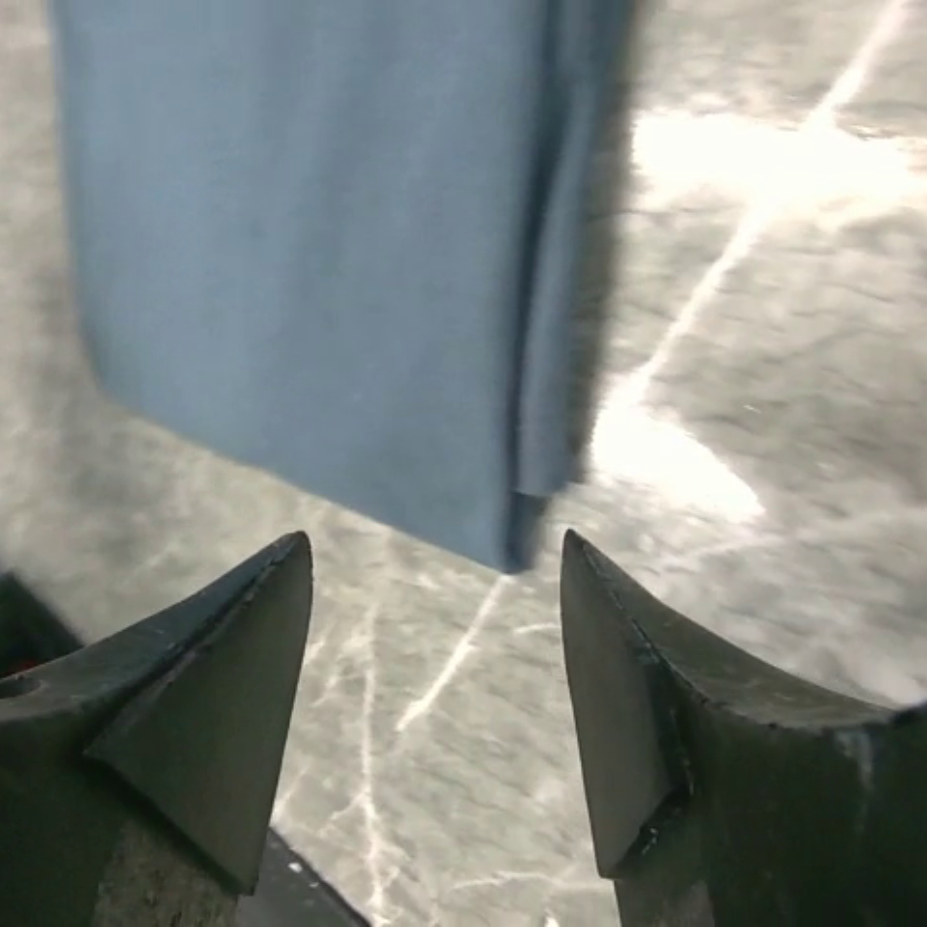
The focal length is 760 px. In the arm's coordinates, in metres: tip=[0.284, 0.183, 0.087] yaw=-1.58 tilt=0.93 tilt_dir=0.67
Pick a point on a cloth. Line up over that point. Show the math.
Cloth: at (325, 194)
Spot straight below the gripper: (625, 483)
Error right in the picture ≈ -0.095 m
Error up in the picture ≈ 0.082 m
Picture right, in the arm's axes = (cos(yaw), sin(yaw)) = (cos(-1.58), sin(-1.58)) = (-0.009, -1.000)
Picture up, in the arm's axes = (-sin(yaw), cos(yaw)) = (1.000, -0.009)
Move = error right × picture right + error up × picture up = -0.095 × (-0.009, -1.000) + 0.082 × (1.000, -0.009) = (0.083, 0.094) m
New position = tip + move = (0.284, 0.183) + (0.083, 0.094) = (0.367, 0.277) m
Length of the move = √(0.083² + 0.094²) = 0.125 m
Lined up before the move (within 0.02 m)? 0.125 ≥ 0.02, so no
